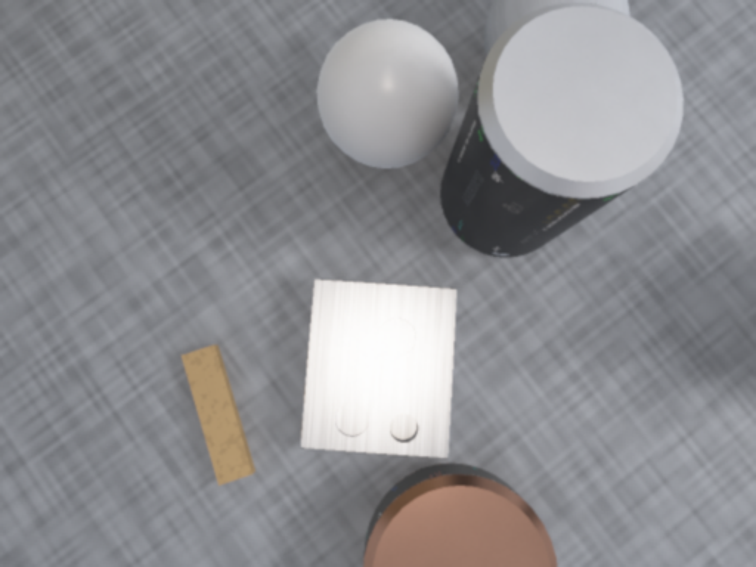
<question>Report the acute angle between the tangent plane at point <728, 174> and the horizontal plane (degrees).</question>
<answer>0</answer>
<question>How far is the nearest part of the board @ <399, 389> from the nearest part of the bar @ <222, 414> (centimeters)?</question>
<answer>2.7</answer>
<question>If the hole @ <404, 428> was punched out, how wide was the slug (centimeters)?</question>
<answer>1.4</answer>
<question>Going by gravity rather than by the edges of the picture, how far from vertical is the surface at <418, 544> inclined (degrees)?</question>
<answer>90</answer>
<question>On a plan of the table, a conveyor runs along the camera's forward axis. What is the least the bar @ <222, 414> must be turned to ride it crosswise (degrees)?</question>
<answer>72</answer>
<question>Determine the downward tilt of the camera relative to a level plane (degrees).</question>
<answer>83</answer>
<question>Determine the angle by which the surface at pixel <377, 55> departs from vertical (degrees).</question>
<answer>80</answer>
